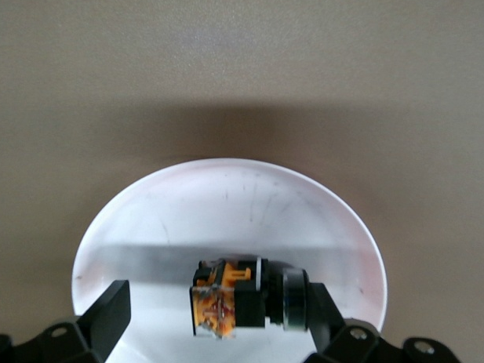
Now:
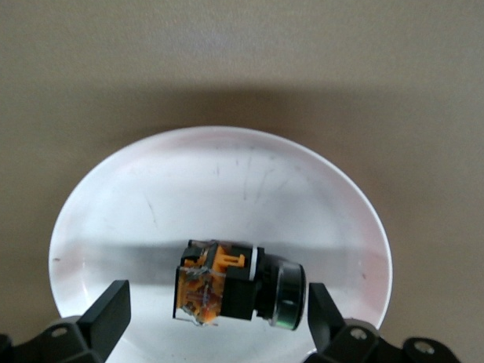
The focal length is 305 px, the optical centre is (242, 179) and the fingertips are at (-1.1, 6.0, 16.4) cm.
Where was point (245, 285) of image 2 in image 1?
[253, 296]
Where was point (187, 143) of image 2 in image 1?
[198, 171]
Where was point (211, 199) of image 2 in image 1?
[220, 221]
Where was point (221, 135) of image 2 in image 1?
[230, 164]
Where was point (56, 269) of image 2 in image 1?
[78, 286]
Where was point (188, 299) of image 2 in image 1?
[205, 315]
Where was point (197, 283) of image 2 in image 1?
[210, 300]
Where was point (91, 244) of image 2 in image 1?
[110, 263]
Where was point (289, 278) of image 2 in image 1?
[293, 284]
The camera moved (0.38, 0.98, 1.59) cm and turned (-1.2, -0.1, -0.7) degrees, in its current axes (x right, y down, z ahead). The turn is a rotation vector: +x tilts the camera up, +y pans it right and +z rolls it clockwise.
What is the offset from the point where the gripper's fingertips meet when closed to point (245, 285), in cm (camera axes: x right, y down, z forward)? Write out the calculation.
Same point in image 1: (253, 296)
Lens distortion: small
Without the rotation = (253, 296) rotated by (1.2, 0.1, 0.7) degrees = (252, 289)
Shift in x = 252 - 245 = 7 px, too small to triangulate
Estimated depth ≈ 14.7 cm
Right of the camera = (x - centre x) * depth / focal length = (245 - 242) * 14.7 / 305 = 0.1 cm
Down from the camera = (y - centre y) * depth / focal length = (285 - 179) * 14.7 / 305 = 5.1 cm
From the fingertips = (right, down, depth) - fingertips = (0.1, 5.1, 14.7) - (-1.1, 6.0, 16.4) = (1.2, -0.9, -1.7) cm
Between the fingers? yes
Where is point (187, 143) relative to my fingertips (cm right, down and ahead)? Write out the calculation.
Same point in image 1: (198, 171)
Lens distortion: small
Without the rotation = (198, 171) rotated by (1.2, 0.1, 0.7) degrees = (199, 164)
Shift in y = 164 - 143 = 21 px
Pixels from centre = 164 - 179 = -15 px
Depth = (focal length * move down - pixels from centre * move ahead) / shift = (305 * 0.98 - (-15) * 1.59) / 21 = (298.9 - (-23.85)) / 21 = 322.75 / 21 = 15.4 cm
Right of the camera = (x - centre x) * depth / focal length = (187 - 242) * 15.4 / 305 = -2.8 cm
Down from the camera = (y - centre y) * depth / focal length = (143 - 179) * 15.4 / 305 = -1.8 cm
From the fingertips = (right, down, depth) - fingertips = (-2.8, -1.8, 15.4) - (-1.1, 6.0, 16.4) = (-1.7, -7.8, -1.0) cm
Between the fingers? no
